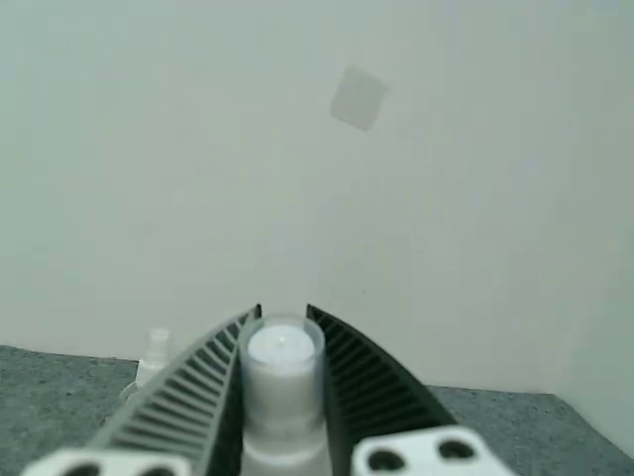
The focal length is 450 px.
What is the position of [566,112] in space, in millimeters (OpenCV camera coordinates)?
(310, -162, 554)

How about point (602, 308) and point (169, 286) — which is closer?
point (169, 286)

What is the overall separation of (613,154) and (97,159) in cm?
62.3

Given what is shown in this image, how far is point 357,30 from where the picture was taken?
1.496ft

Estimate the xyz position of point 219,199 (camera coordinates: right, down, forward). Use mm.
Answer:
(-100, -46, 464)

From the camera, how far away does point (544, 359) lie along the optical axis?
69.4 centimetres

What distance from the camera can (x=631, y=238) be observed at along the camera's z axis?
0.654 m

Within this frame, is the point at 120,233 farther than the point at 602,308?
No

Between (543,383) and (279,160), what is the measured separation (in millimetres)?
557

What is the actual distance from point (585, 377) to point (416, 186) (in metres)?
0.422

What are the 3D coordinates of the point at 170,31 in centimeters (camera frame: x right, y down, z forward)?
(-13.2, -19.5, 41.2)

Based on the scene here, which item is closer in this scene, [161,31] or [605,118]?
[161,31]

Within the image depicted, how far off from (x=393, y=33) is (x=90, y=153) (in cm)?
32.5

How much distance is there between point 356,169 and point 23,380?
390mm

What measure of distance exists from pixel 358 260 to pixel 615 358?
41.9 centimetres

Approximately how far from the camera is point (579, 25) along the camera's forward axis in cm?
51.6

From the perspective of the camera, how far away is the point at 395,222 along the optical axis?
0.544 metres

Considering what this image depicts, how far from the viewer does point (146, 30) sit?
406mm

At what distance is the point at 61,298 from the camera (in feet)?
1.468

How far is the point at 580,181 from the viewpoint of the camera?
23.48 inches

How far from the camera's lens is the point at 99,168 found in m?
0.424
